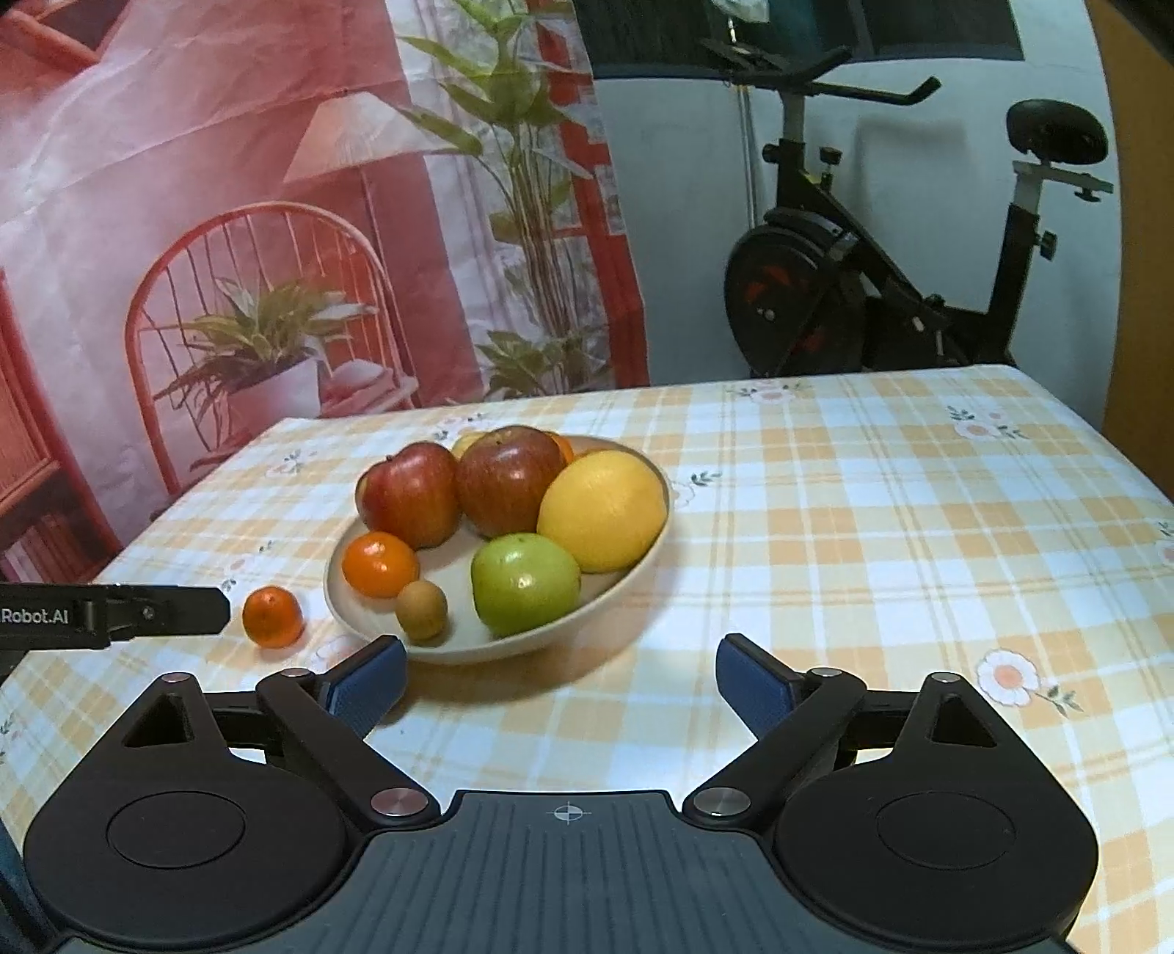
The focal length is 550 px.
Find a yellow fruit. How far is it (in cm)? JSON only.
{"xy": [605, 508], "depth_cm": 24.5}
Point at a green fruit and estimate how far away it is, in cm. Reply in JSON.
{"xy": [523, 577], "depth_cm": 22.6}
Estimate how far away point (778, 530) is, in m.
0.275
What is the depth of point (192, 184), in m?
0.510
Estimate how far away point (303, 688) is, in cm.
8.8
